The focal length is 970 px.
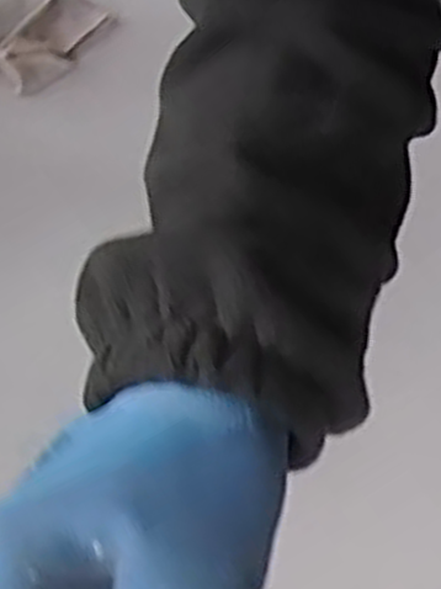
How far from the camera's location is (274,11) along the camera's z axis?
1.060ft

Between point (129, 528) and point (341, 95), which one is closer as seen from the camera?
point (129, 528)

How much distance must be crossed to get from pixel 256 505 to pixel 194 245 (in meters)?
0.07

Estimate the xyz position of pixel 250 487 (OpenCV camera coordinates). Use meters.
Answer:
(0.008, 0.050, 0.256)

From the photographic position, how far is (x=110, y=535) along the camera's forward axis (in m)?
0.24

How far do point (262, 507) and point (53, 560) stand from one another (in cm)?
5.4

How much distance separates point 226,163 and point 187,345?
0.07 meters

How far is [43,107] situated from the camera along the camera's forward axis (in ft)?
2.07

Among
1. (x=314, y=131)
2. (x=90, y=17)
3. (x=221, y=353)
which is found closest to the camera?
(x=221, y=353)

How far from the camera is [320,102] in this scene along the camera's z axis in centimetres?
31.6

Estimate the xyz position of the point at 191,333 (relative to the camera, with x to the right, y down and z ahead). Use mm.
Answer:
(-8, 11, 271)

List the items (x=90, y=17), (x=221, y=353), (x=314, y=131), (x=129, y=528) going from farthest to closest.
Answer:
(x=90, y=17) > (x=314, y=131) > (x=221, y=353) > (x=129, y=528)

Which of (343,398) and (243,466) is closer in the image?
(243,466)

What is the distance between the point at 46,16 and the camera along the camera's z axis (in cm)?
65.1

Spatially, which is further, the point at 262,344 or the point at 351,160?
the point at 351,160

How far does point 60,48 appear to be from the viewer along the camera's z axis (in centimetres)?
63.4

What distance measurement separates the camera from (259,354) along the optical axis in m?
0.27

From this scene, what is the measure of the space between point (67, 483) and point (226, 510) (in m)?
0.04

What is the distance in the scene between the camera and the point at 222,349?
26.6cm

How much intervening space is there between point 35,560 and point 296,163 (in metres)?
0.14

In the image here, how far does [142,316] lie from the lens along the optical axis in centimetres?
28.1

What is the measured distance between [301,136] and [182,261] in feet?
0.21

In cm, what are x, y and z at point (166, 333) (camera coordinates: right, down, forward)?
(-1.5, 1.1, 27.4)
